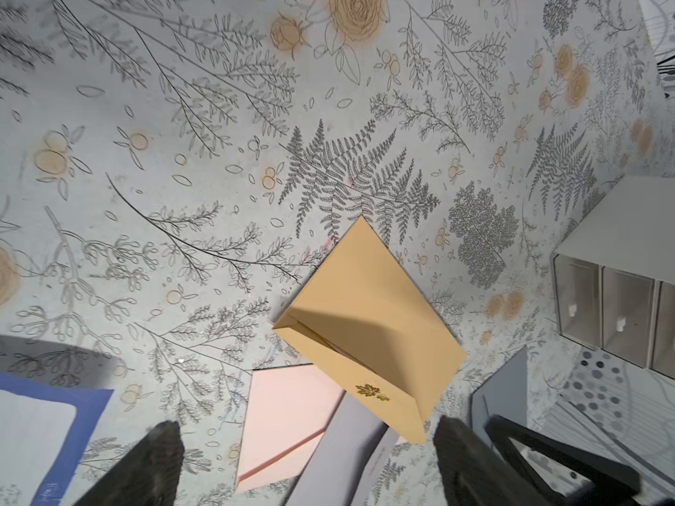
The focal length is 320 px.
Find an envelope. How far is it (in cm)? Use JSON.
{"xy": [361, 323], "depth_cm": 28.0}
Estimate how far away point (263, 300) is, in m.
0.24
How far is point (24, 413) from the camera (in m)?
0.17
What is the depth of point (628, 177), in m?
0.44
